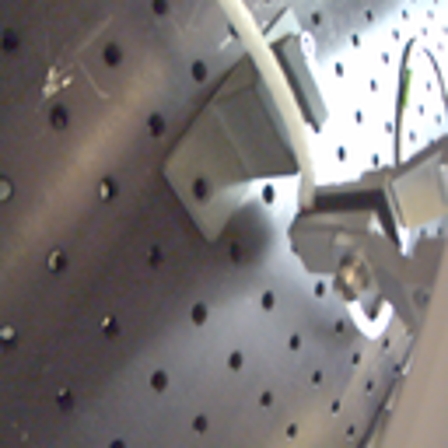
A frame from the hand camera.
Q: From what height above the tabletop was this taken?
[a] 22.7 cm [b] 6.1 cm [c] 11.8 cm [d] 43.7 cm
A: [c] 11.8 cm
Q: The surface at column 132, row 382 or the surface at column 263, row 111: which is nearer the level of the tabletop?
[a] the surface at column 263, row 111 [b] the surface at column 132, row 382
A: [b] the surface at column 132, row 382
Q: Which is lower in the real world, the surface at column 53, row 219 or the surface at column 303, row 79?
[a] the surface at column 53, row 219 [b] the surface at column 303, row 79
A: [a] the surface at column 53, row 219
